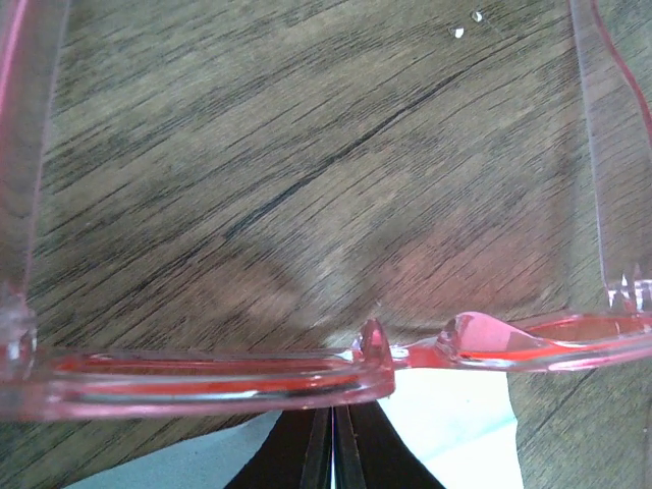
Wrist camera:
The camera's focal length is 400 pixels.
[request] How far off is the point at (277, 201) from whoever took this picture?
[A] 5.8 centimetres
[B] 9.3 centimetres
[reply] B
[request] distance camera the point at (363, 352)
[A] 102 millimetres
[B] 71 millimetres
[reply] A
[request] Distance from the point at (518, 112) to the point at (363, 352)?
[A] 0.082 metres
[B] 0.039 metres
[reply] A
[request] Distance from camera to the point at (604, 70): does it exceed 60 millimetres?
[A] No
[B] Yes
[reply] B
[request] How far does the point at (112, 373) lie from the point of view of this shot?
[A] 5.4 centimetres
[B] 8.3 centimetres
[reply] B
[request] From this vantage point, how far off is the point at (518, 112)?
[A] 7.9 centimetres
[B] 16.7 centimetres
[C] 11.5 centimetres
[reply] C
